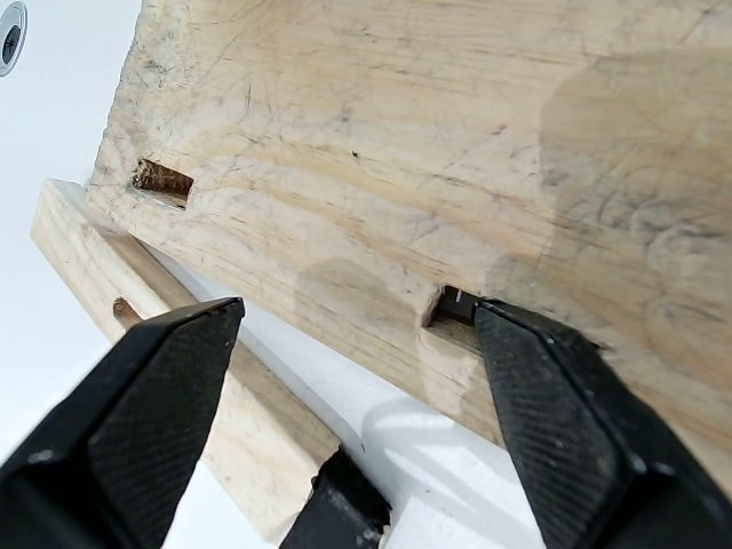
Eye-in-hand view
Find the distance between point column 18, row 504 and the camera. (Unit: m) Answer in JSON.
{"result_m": 0.108}

